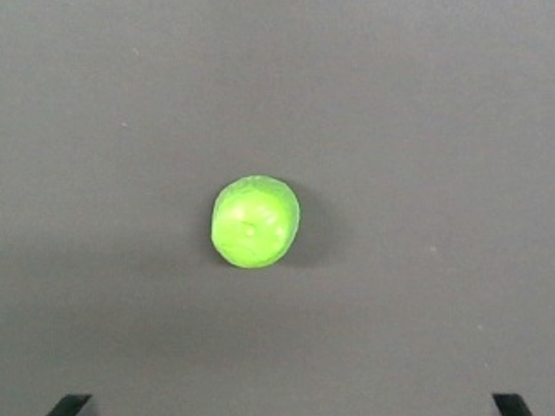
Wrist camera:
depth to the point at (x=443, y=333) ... 23.7 inches
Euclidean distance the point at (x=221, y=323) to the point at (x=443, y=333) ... 8.0 inches
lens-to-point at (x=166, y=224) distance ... 23.6 inches
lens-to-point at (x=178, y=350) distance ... 24.5 inches
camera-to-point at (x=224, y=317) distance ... 24.1 inches
